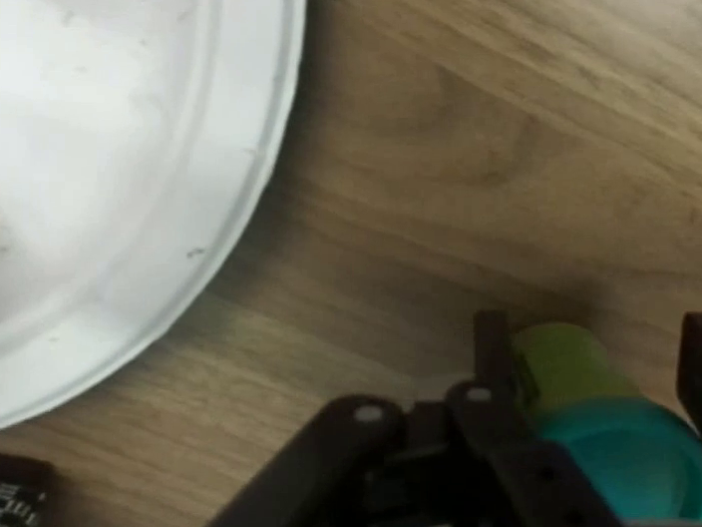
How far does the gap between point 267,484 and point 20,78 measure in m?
0.116

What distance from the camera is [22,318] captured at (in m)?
0.182

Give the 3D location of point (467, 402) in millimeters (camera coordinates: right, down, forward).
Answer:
(19, 23, 121)

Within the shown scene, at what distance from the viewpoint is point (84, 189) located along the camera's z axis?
18.1 centimetres

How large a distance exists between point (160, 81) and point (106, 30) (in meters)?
0.015

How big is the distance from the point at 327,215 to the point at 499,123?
0.157 feet

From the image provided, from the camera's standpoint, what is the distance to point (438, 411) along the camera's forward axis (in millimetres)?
127

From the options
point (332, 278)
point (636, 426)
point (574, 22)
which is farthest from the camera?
point (332, 278)

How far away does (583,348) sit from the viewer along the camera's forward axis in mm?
171

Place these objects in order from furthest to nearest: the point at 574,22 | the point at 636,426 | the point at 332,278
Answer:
1. the point at 332,278
2. the point at 574,22
3. the point at 636,426

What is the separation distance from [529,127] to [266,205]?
2.63 inches

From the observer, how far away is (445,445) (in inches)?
4.64

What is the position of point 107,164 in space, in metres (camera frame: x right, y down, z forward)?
(-0.055, -0.023, 0.178)

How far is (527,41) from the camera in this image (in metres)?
0.166

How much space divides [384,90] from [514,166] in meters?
0.036

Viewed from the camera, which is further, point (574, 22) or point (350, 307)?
point (350, 307)

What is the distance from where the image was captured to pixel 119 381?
203mm

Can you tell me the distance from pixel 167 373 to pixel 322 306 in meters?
0.045

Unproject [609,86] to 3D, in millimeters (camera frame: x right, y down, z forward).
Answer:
(62, -43, 169)

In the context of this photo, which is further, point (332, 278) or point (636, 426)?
point (332, 278)

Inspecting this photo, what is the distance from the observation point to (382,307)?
192 mm

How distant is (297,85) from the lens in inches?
6.81

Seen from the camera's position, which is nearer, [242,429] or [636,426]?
[636,426]
